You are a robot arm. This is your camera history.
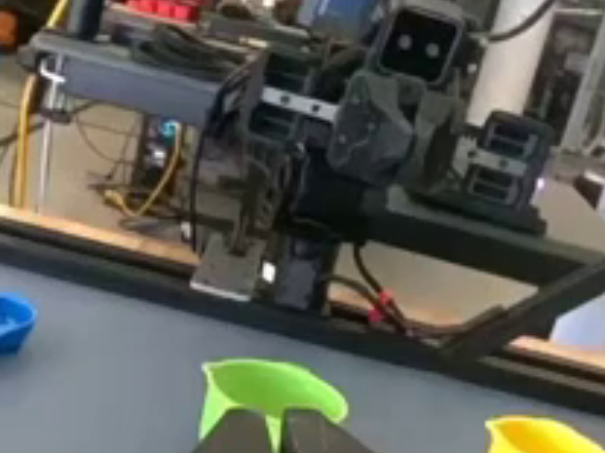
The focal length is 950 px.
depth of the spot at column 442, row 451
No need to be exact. approximately 63 cm
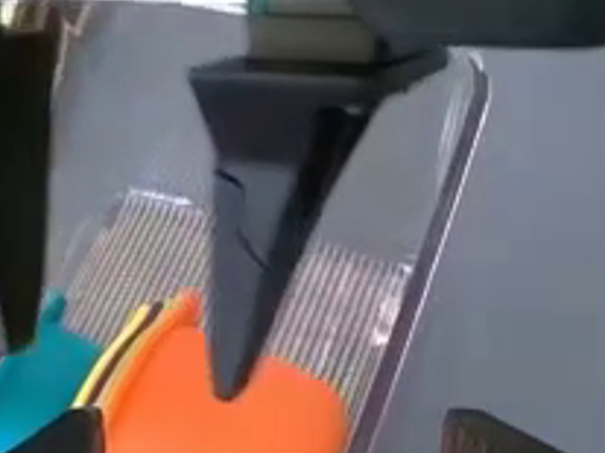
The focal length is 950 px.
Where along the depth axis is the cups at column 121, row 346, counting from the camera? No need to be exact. approximately 24 cm
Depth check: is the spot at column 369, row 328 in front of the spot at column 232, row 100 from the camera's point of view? no
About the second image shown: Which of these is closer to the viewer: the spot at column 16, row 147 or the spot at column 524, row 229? the spot at column 16, row 147
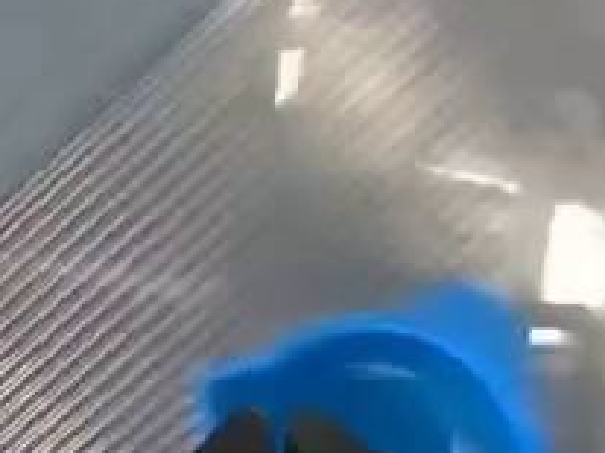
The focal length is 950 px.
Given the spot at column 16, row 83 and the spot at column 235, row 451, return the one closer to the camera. the spot at column 235, row 451
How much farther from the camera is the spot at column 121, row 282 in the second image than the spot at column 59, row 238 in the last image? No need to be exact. 16 cm
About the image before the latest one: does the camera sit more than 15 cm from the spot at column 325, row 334 yes
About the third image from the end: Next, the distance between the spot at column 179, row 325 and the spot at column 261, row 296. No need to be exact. approximately 9 cm
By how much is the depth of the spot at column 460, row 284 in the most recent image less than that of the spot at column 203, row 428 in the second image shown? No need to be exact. 7 cm
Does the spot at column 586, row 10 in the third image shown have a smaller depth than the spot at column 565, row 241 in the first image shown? yes
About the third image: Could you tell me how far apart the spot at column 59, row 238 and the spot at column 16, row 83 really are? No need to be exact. approximately 3 cm
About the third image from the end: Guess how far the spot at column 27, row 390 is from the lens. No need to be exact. approximately 54 cm
